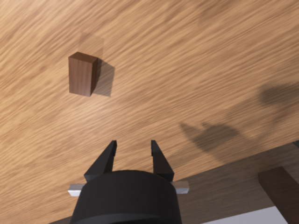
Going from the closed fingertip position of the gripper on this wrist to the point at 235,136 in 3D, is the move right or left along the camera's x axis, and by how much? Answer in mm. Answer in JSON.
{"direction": "right", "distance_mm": 234}

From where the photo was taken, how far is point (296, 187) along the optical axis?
72.14 inches

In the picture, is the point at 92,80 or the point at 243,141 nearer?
the point at 92,80

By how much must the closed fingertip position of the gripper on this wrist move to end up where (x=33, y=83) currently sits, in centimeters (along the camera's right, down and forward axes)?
(-17.8, -8.2, 8.2)

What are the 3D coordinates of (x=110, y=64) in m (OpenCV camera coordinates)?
(-0.063, -0.077, 0.218)

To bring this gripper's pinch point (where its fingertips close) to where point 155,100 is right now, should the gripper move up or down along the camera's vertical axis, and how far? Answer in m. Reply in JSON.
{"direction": "up", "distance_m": 0.055}

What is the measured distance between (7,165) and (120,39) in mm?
436

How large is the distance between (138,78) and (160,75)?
38 mm

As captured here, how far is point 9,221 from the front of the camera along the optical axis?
558 mm

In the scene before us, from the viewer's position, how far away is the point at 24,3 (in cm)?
16.9

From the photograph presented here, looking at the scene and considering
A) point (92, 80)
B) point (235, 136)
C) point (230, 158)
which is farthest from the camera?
point (230, 158)

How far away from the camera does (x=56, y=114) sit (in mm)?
268

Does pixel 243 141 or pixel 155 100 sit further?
pixel 243 141

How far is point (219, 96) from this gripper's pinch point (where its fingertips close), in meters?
0.21

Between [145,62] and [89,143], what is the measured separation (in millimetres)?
229

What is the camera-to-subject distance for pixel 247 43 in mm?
213

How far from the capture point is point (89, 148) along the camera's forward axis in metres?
0.33

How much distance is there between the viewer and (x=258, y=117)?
307 millimetres

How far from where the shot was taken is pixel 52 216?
0.56 metres

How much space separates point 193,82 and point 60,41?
22.0 centimetres

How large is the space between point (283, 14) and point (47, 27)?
33.2 centimetres

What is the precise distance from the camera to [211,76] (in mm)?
242

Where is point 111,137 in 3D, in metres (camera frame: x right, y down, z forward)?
(-0.089, 0.060, 0.316)

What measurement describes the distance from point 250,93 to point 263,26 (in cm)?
11.7

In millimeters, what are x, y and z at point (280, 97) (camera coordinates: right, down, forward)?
(268, -31, 278)

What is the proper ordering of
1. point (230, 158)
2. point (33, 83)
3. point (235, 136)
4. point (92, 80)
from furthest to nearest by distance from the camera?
point (230, 158)
point (235, 136)
point (33, 83)
point (92, 80)

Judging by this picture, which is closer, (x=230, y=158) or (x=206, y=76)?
(x=206, y=76)
